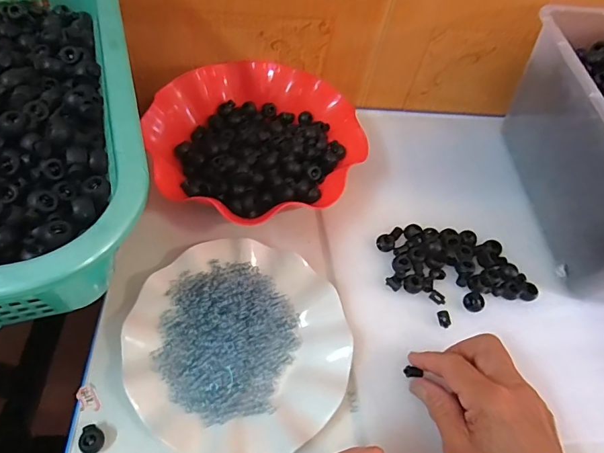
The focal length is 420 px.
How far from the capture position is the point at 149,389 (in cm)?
31.7

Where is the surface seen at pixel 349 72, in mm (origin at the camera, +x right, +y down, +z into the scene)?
(58, -190, 533)

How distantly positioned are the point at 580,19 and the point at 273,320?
1.490ft

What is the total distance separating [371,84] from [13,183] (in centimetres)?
42.9

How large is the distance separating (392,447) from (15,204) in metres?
0.316

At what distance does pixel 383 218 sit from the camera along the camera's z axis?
17.83 inches

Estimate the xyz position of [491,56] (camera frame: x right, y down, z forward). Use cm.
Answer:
(22.5, -20.3, 53.0)

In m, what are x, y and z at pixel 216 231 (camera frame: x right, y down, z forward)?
(-0.088, 0.005, 0.429)

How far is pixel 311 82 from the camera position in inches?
19.58

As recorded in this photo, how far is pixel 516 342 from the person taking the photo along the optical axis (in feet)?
1.301

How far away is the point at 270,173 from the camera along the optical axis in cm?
41.1

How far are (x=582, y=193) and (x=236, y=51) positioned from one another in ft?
1.265

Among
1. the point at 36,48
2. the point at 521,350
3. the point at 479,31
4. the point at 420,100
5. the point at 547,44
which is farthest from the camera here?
the point at 420,100

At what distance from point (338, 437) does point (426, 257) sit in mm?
185

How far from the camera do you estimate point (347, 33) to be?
0.491 meters

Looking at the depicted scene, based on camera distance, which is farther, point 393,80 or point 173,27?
point 393,80

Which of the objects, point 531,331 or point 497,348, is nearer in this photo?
point 497,348

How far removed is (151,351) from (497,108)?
20.72 inches

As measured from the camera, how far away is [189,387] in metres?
0.328

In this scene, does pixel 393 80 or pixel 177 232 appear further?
pixel 393 80

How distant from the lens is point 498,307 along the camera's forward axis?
0.413m

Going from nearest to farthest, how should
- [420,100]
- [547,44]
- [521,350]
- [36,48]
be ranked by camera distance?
[36,48]
[521,350]
[547,44]
[420,100]

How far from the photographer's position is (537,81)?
1.566 ft
